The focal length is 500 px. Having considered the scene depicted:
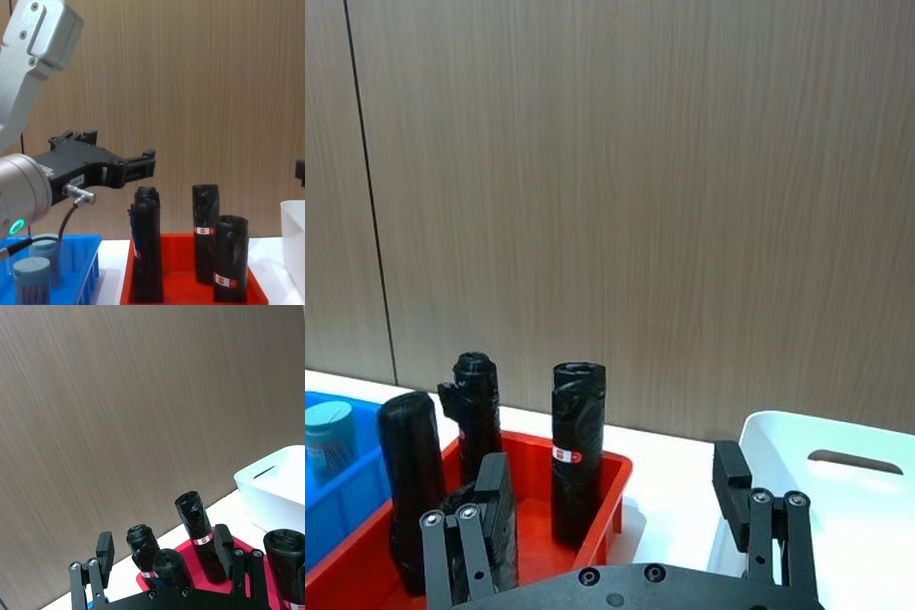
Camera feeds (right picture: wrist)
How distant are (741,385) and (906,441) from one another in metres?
0.19

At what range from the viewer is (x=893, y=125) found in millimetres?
455

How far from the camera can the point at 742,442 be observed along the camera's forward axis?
0.44 meters

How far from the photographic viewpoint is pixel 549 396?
67.5cm

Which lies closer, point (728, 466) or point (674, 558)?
point (728, 466)

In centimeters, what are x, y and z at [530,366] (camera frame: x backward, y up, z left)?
(-66.7, -8.2, 10.6)

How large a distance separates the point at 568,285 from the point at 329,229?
36.1 cm

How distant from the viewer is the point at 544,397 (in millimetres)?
677

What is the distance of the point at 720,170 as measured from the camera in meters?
0.52

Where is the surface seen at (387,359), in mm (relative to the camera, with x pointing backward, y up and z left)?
(-735, -80, 331)

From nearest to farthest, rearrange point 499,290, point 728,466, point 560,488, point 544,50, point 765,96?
1. point 728,466
2. point 560,488
3. point 765,96
4. point 544,50
5. point 499,290

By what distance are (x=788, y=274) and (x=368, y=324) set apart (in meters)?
0.58

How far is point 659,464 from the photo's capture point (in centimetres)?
57.9

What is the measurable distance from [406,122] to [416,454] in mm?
430

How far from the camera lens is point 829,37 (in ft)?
1.47

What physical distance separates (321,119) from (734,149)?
1.712 ft

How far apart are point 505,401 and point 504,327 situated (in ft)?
0.37

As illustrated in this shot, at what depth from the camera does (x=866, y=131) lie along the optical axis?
1.519ft

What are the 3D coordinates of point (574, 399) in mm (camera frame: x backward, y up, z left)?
(-414, -78, 29)

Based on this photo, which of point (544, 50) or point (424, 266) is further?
point (424, 266)

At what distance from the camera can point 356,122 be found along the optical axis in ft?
2.05

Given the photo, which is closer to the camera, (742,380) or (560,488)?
(560,488)

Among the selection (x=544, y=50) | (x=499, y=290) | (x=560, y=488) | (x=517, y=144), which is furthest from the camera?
(x=499, y=290)
